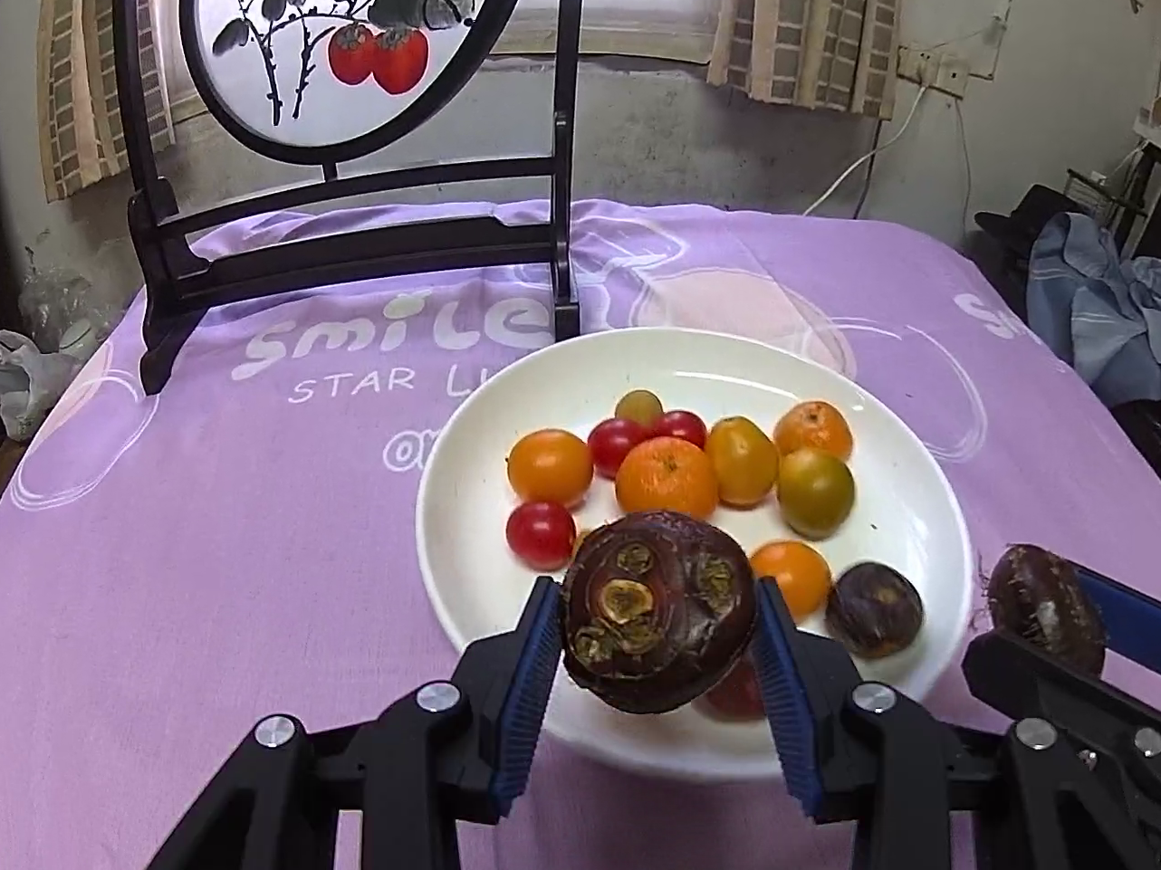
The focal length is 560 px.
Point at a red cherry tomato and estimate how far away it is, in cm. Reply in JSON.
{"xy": [538, 528], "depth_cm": 22.4}
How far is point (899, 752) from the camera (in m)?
0.064
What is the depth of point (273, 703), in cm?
17.6
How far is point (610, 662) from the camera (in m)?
0.101
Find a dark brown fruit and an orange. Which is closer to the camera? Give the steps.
Dark brown fruit: at (659, 597), depth ≈ 10.5 cm
Orange: at (664, 474), depth ≈ 23.4 cm
Comparison: 10.5 < 23.4
Answer: dark brown fruit
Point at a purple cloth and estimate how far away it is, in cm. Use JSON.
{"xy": [196, 560], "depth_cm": 21.1}
